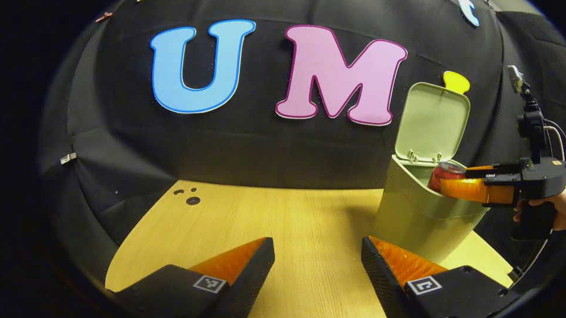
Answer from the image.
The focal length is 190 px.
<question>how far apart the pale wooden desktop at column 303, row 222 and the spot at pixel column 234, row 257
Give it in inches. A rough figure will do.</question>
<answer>18</answer>
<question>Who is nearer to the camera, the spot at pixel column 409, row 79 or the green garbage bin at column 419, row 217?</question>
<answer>green garbage bin at column 419, row 217</answer>
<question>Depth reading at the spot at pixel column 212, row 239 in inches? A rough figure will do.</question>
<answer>18</answer>
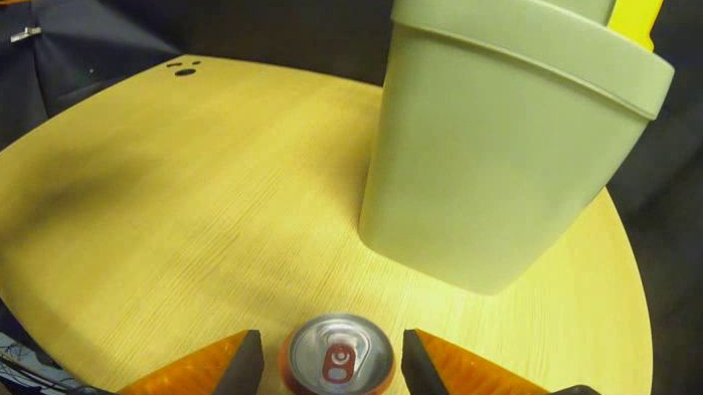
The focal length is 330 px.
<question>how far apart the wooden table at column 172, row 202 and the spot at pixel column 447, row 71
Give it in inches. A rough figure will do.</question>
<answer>13</answer>
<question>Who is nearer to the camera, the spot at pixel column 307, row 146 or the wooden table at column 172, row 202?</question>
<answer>wooden table at column 172, row 202</answer>
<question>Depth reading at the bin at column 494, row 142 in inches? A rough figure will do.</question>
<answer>8</answer>
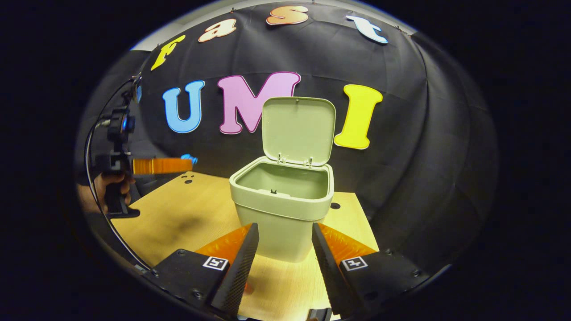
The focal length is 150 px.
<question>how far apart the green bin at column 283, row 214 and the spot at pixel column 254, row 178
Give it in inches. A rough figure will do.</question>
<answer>8</answer>
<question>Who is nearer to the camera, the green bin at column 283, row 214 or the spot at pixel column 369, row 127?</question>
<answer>green bin at column 283, row 214</answer>
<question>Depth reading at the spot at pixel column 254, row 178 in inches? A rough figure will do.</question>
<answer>16</answer>
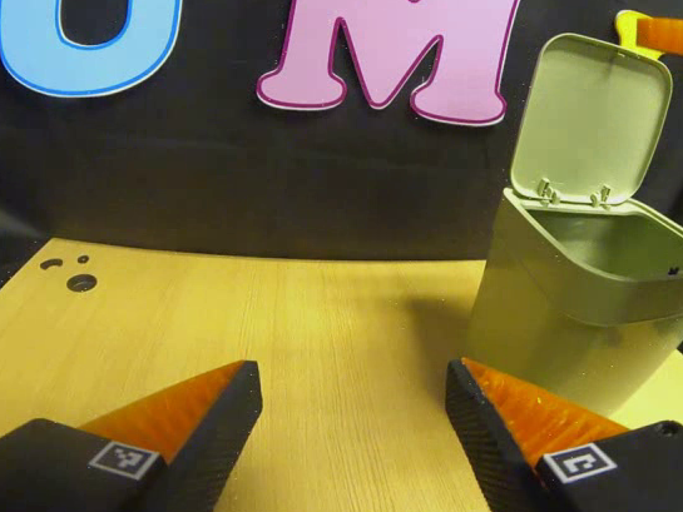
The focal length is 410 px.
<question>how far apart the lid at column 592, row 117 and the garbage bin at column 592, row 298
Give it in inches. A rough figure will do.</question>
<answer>10</answer>
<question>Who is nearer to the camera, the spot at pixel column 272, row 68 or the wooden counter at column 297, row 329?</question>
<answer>spot at pixel column 272, row 68</answer>
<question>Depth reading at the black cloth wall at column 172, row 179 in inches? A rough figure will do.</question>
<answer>21</answer>
